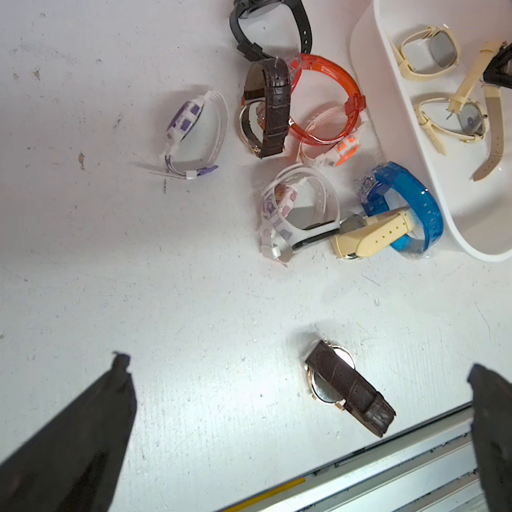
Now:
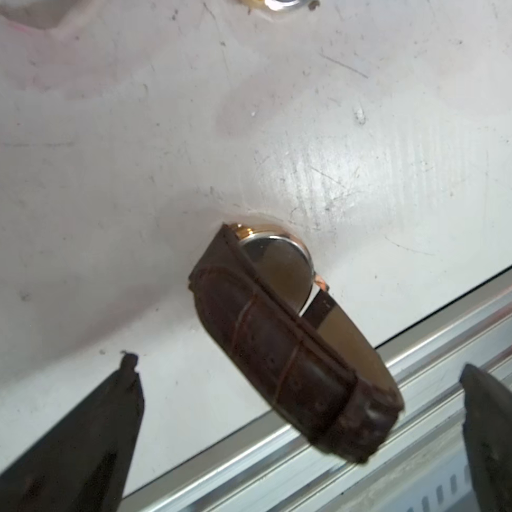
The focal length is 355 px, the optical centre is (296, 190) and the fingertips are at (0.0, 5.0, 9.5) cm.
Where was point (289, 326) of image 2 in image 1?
[354, 374]
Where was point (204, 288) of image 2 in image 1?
[318, 359]
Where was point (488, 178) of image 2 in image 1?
[442, 344]
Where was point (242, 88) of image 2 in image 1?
[331, 285]
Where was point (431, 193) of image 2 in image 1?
[412, 346]
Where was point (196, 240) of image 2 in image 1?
[306, 347]
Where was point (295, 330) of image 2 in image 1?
[356, 375]
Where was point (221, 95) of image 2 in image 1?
[324, 286]
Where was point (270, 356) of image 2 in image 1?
[346, 383]
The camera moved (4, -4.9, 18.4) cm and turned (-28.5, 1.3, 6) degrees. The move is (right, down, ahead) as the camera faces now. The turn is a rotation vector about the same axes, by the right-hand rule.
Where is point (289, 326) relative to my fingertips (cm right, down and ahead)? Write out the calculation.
Match in image 1: (354, 374)
Lens distortion: small, but non-square pixels can throw off triangulation
Estimated depth ≈ 8.9 cm
Right of the camera ≈ -0.2 cm
Down from the camera ≈ 3.2 cm
From the fingertips = (right, down, depth) - fingertips = (-0.2, 3.2, 8.9) - (0.0, 5.0, 9.5) = (-0.2, -1.8, -0.6) cm
If I closed now, would that point be between the fingertips? no
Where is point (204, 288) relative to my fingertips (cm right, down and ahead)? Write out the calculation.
Match in image 1: (318, 359)
Lens distortion: small, but non-square pixels can throw off triangulation
Estimated depth ≈ 9.9 cm
Right of the camera = (x - centre x) × depth / focal length = (204 - 296) × 9.9 / 355 = -2.6 cm
Down from the camera = (y - centre y) × depth / focal length = (288 - 190) × 9.9 / 355 = 2.7 cm
From the fingertips = (right, down, depth) - fingertips = (-2.6, 2.7, 9.9) - (0.0, 5.0, 9.5) = (-2.6, -2.3, 0.4) cm
If I closed now, would that point be between the fingertips? no
